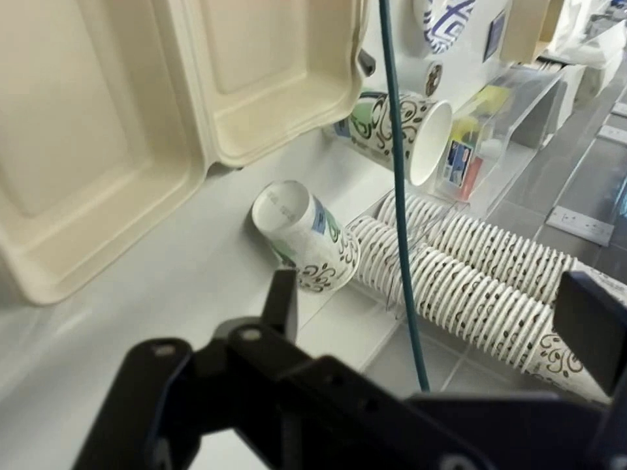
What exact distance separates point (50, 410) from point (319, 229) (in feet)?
0.86

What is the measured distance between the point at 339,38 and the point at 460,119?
50.6 centimetres

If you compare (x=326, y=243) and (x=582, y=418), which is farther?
(x=326, y=243)

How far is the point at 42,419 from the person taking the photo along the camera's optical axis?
37.0cm

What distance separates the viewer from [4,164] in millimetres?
263

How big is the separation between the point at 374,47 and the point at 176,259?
31.4 cm

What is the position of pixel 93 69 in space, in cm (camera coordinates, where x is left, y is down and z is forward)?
(12.5, -9.4, 28.0)

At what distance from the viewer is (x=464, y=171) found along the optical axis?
0.88 meters

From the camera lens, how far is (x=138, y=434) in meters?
0.08

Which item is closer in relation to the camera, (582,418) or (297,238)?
(582,418)

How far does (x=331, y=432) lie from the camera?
0.271 ft

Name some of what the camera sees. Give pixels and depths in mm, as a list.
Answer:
- open beige clamshell container (90,123): 293 mm
- upside-down paper cup (309,237): 459 mm

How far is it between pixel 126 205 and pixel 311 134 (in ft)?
0.73

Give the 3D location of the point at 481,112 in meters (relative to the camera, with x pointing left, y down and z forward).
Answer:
(-0.302, -0.221, 0.853)

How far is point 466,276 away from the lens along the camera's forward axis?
599 mm

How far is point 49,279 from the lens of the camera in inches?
12.10

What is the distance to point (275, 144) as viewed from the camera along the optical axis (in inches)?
15.20

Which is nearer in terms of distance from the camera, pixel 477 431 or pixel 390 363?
pixel 477 431
